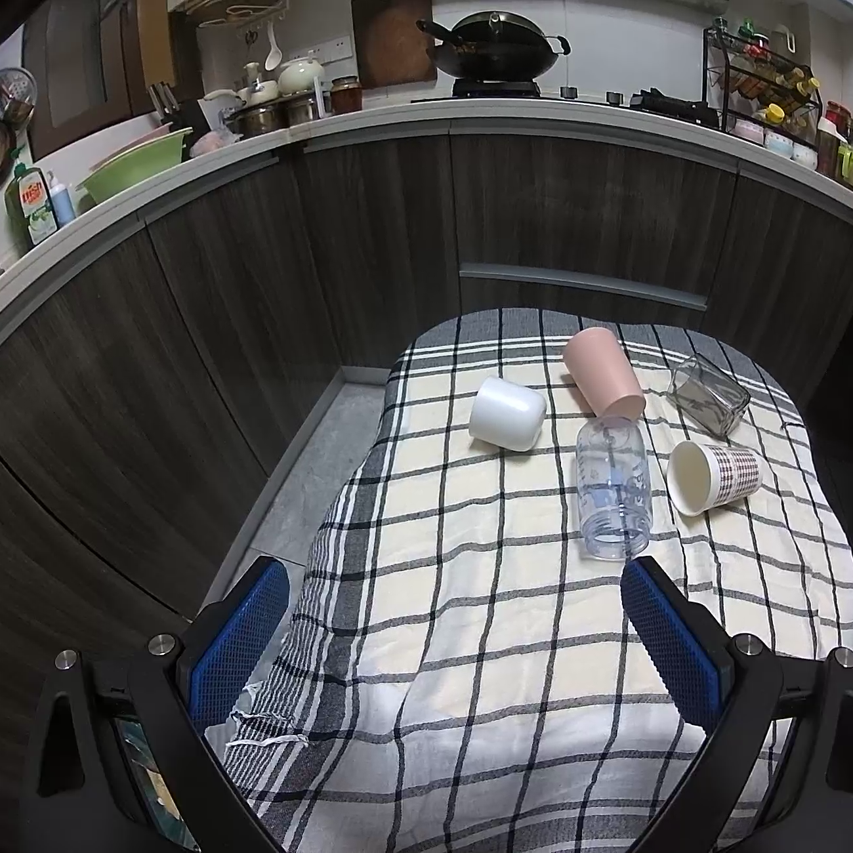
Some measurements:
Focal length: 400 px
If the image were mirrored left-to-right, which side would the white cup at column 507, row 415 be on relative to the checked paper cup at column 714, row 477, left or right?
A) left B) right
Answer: B) right
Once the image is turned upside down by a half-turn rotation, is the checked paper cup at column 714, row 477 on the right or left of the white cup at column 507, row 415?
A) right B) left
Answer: B) left
